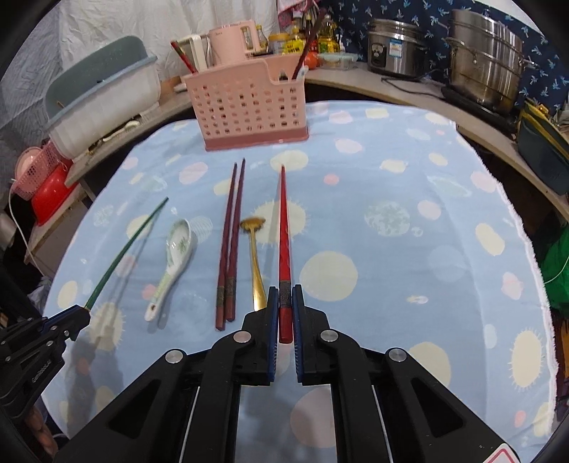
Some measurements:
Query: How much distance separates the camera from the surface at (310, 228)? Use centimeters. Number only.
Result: 22.6
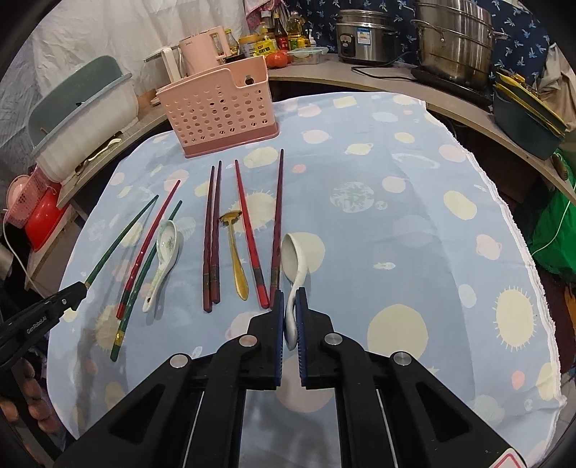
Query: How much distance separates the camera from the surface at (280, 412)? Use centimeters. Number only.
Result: 13.3
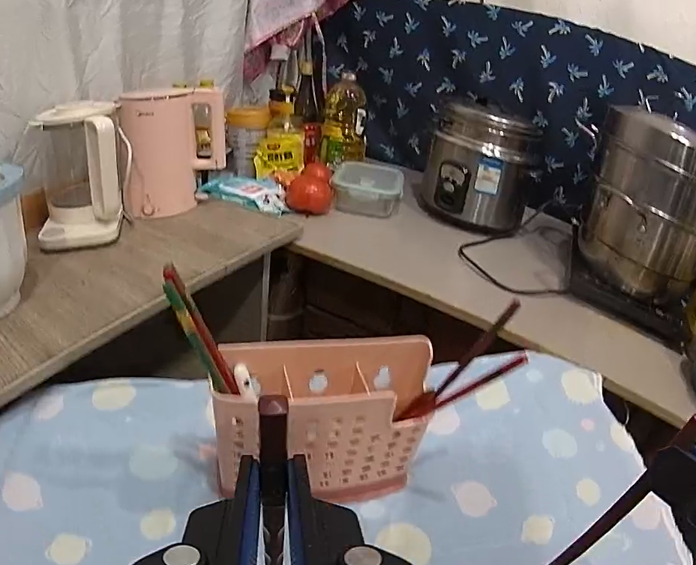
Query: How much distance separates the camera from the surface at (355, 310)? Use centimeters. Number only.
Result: 96.5
